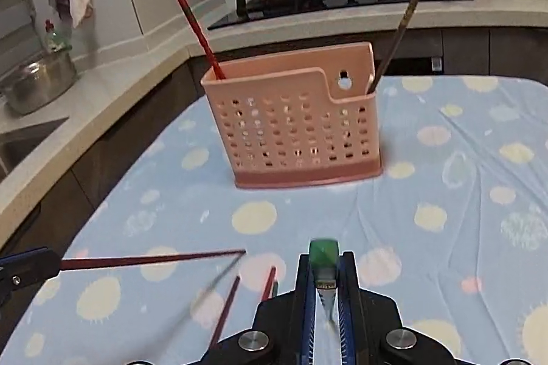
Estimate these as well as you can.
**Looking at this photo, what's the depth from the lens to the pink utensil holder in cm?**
about 40.1 centimeters

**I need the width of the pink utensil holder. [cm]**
about 17.9 centimeters

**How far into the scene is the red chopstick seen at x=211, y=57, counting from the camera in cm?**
about 41.8 centimeters

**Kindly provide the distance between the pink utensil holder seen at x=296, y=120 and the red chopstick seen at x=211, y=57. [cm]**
about 13.3 centimeters

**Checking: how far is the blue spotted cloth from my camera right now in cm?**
about 35.2 centimeters

